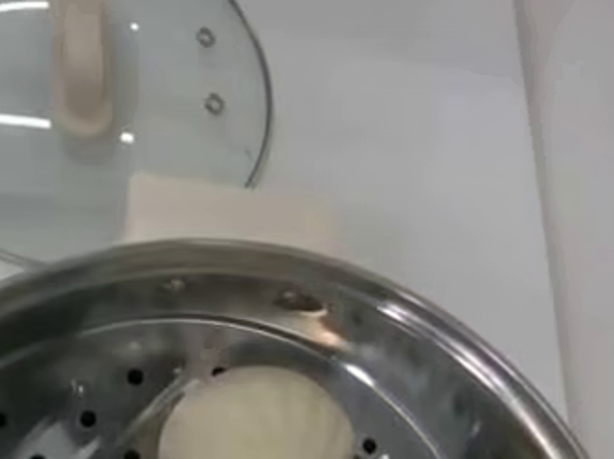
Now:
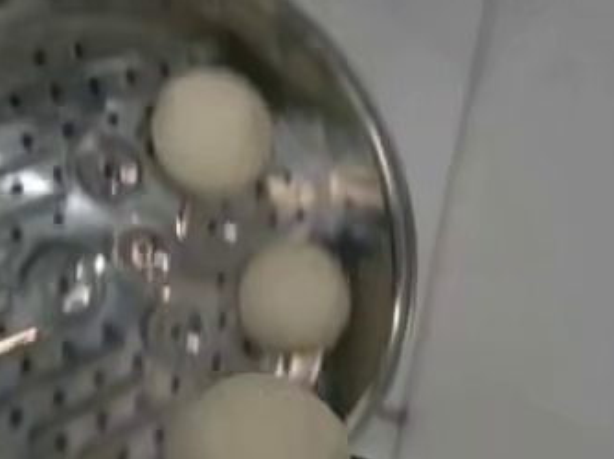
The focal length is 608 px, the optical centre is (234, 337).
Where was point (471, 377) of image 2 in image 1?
out of view
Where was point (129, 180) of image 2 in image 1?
out of view
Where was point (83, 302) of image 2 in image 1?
out of view
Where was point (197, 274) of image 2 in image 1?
out of view
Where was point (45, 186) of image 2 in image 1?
out of view
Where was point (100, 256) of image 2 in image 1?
out of view
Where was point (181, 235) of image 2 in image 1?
out of view
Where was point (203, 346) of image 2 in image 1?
out of view
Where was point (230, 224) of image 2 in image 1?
out of view
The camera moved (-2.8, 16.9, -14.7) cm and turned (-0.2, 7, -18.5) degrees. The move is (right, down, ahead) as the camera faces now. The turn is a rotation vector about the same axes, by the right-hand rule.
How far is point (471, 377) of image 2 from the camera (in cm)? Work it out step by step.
Same point in image 1: out of view, so can't triangulate
Depth ≈ 57.4 cm
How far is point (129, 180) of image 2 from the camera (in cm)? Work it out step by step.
Same point in image 1: out of view, so can't triangulate
Depth ≈ 36.6 cm
